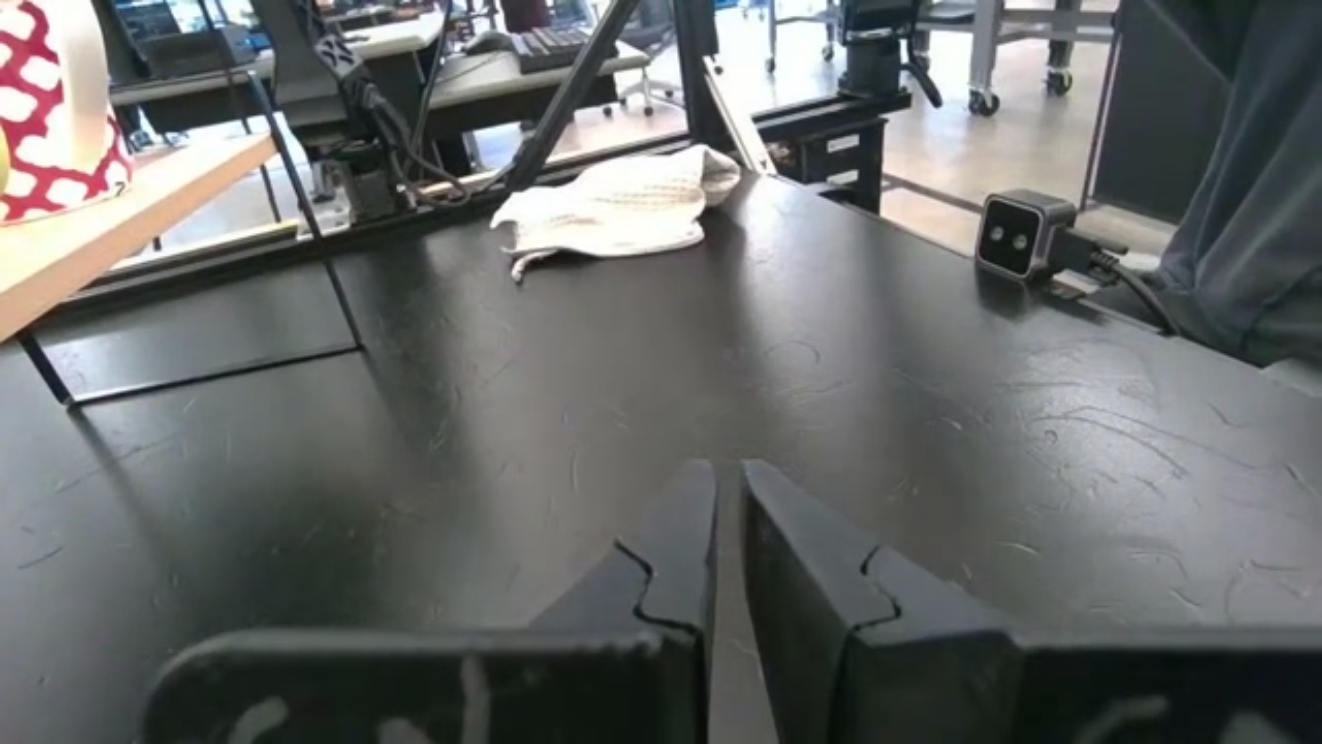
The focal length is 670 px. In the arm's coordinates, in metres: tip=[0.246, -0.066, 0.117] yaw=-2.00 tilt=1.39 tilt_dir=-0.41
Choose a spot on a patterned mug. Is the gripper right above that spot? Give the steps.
Patterned mug: pixel (63, 143)
Going straight down, the gripper lands: below the picture
Gap right in the picture ≈ -0.259 m
Gap up in the picture ≈ 0.203 m
Picture right, in the arm's axes = (cos(yaw), sin(yaw)) = (cos(-2.00), sin(-2.00)) = (-0.416, -0.909)
Picture up, in the arm's axes = (-sin(yaw), cos(yaw)) = (0.909, -0.416)
Move = gap right · picture right + gap up · picture up = -0.259 · (-0.416, -0.909) + 0.203 · (0.909, -0.416) = (0.292, 0.151) m
Goal = tip + move = (0.246, -0.066) + (0.292, 0.151) = (0.538, 0.085) m
Distance to move = √(0.292² + 0.151²) = 0.329 m
Lined up (within 0.02 m)? 0.329 ≥ 0.02, so no
